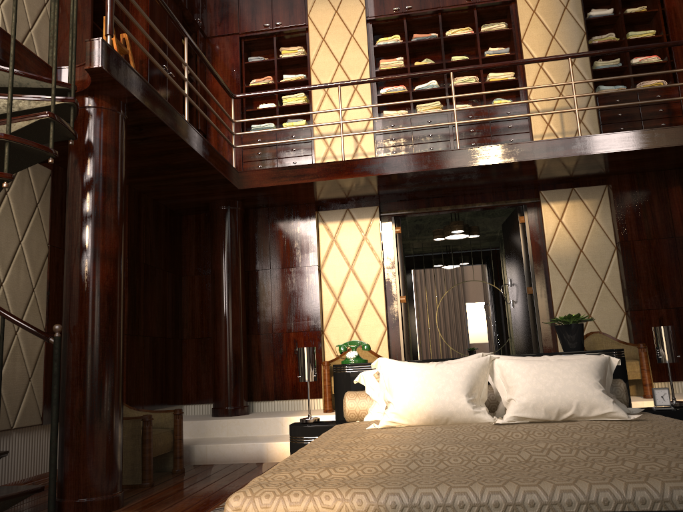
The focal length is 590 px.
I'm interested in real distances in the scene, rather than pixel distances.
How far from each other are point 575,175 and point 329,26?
2.88 metres

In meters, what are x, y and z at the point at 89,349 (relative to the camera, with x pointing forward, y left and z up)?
(3.03, 1.29, -0.48)

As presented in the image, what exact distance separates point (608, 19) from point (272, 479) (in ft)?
19.6

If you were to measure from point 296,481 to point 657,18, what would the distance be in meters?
6.10

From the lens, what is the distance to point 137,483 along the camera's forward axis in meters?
3.54

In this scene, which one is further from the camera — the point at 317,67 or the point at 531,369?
the point at 317,67

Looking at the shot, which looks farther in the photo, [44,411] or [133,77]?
[44,411]

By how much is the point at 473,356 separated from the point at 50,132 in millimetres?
2265

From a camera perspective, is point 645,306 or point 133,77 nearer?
point 133,77

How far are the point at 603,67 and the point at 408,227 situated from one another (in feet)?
8.91

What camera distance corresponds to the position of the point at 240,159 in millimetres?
6028

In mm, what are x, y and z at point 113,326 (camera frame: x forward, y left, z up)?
(3120, 1205, -371)

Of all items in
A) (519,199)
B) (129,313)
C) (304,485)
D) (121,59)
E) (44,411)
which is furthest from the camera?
(519,199)

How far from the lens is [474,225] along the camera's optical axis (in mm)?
7106

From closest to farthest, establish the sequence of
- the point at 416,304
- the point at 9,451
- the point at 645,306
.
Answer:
the point at 9,451, the point at 645,306, the point at 416,304

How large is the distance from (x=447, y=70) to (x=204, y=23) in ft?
9.17

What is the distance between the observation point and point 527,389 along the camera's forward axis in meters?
2.39

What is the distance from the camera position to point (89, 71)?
119 inches

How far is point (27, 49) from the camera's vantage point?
10.1ft

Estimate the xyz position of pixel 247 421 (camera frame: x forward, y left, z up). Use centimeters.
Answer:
(476, 76, -133)

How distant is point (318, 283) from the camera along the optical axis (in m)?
5.53

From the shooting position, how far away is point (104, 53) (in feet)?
9.98

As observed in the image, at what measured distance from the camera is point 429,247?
7467mm
